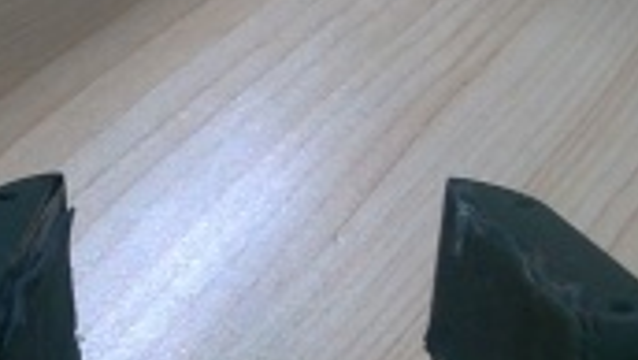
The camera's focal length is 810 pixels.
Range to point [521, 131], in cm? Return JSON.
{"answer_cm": 20.1}
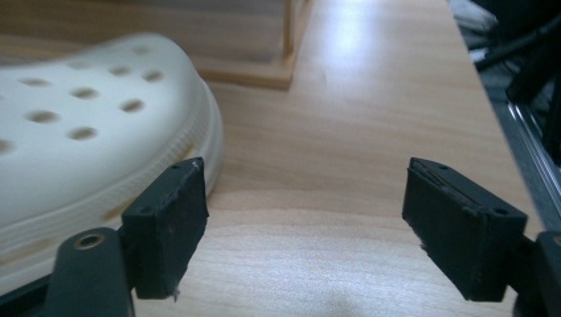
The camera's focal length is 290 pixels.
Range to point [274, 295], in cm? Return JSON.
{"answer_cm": 14.3}
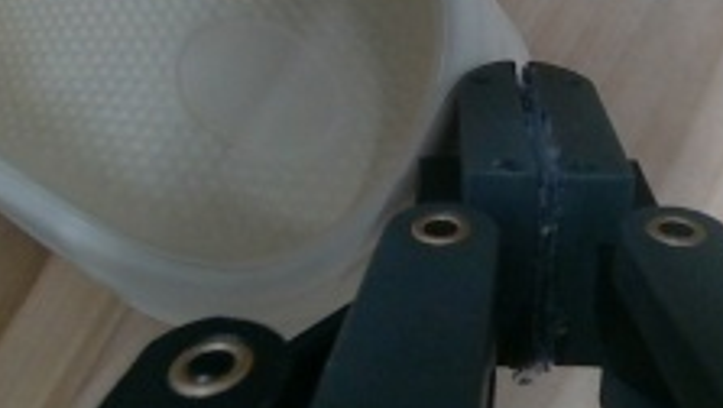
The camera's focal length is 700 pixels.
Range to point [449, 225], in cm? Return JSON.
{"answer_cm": 7.8}
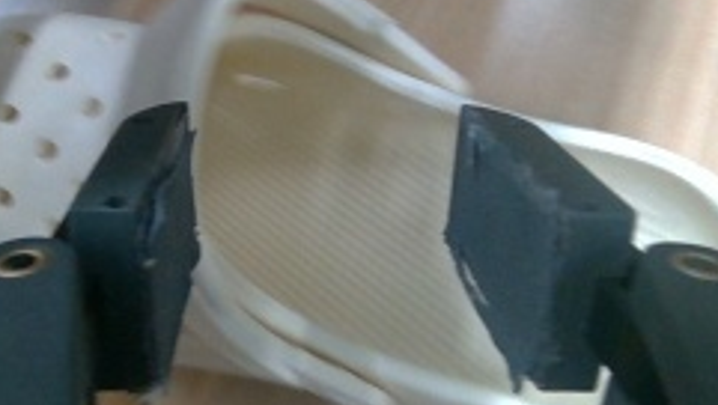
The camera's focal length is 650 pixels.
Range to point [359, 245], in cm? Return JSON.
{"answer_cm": 22.6}
